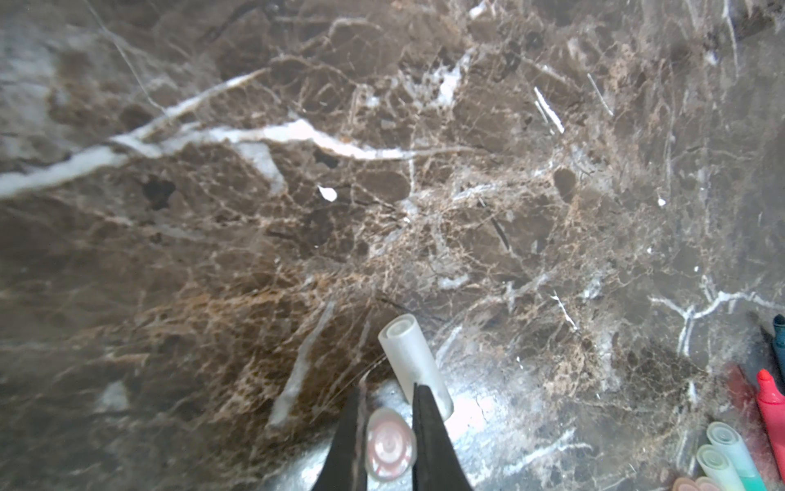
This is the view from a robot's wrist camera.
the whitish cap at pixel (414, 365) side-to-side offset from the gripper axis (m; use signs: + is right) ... 0.009
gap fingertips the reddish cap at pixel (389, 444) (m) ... 0.028
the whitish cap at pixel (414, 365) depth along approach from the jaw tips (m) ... 0.006
